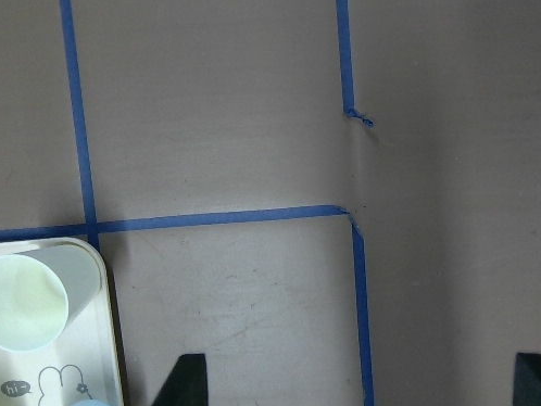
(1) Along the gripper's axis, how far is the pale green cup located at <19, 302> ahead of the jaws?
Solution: 262mm
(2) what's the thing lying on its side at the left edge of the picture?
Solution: it's a pale cup lying on a white tray.
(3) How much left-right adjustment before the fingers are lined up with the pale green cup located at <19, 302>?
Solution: 278mm to the left
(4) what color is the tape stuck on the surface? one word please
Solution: blue
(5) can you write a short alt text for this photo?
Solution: a pale cup lies on a white tray with a bunny drawing, next to lines of blue tape on a grayish-brown surface.
